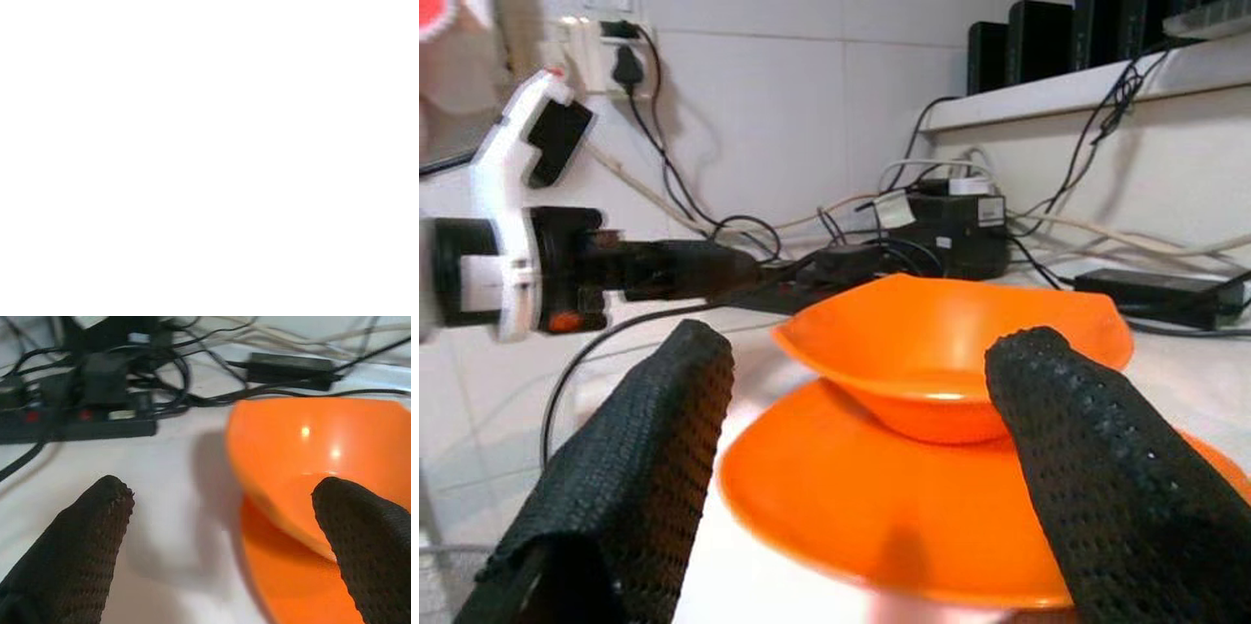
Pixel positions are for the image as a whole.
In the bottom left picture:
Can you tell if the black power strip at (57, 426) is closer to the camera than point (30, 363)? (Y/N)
Y
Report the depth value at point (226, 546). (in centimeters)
approximately 21.2 centimeters
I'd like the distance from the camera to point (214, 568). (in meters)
approximately 0.198 meters
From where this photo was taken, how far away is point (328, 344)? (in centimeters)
approximately 46.3 centimeters
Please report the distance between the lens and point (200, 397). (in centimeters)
approximately 39.1 centimeters
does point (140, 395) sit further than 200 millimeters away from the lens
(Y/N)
Y
